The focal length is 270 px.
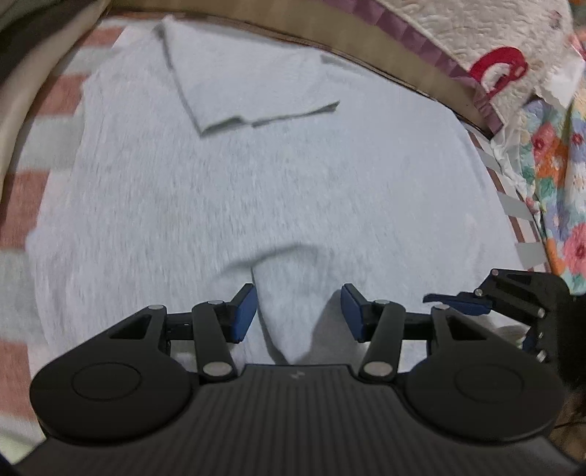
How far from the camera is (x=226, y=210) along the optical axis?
195mm

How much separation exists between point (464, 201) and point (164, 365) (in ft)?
1.46

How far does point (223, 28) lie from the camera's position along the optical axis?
12.83 inches

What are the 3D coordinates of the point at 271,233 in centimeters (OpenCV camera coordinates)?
(-1.8, 0.4, 20.2)

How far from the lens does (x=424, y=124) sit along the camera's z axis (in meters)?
0.44

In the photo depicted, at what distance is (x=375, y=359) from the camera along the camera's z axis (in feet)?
0.21

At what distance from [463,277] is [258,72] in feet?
1.13

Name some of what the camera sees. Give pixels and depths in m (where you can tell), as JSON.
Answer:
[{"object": "sleeve", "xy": [253, 88], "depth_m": 0.260}, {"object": "wooden rail", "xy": [403, 62], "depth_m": 0.472}, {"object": "light grey garment", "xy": [256, 190], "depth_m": 0.214}, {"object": "floral quilt", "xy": [557, 176]}]

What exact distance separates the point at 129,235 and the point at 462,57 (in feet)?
2.24

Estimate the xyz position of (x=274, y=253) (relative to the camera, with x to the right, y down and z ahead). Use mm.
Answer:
(-15, 19, 196)

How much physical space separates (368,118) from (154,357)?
359 millimetres

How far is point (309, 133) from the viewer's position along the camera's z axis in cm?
27.1

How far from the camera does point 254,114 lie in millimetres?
247

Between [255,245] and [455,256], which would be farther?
[455,256]

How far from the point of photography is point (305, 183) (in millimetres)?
239

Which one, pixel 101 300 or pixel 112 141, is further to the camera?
pixel 112 141

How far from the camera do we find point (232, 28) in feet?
1.10

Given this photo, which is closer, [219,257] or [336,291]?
[219,257]
